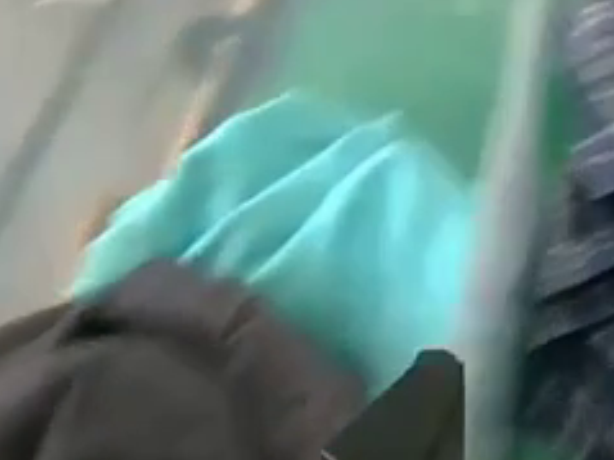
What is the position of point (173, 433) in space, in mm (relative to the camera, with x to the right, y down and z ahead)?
(-49, 78, 336)

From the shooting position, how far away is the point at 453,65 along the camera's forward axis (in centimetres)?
43.4

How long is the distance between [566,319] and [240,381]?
7.29 inches

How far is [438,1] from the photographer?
40.7cm

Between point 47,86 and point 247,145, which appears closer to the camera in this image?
point 247,145

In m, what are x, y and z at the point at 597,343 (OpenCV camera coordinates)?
(0.158, 0.062, 0.434)

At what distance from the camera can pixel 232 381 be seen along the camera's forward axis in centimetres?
36.1

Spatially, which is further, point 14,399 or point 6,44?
point 6,44

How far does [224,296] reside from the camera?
14.76 inches

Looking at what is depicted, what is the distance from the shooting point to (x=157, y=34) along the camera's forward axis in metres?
0.51

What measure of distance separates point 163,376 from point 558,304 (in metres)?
0.22

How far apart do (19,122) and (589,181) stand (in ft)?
1.06

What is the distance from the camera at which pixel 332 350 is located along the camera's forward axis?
408 mm

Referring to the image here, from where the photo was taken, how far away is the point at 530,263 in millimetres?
457

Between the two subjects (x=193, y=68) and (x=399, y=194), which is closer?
(x=399, y=194)

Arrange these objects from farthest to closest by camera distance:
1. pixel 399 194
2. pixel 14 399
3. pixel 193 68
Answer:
pixel 193 68 > pixel 399 194 > pixel 14 399

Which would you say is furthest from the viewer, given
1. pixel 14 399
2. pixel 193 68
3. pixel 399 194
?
pixel 193 68

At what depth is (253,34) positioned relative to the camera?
18.88 inches

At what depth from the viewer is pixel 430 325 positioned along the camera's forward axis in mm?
392

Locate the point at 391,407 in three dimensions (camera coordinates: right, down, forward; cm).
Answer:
(0.9, 1.8, 8.4)

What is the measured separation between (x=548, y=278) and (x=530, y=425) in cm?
9.8

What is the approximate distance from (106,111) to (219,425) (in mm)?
271

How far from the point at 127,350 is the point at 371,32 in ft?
0.68
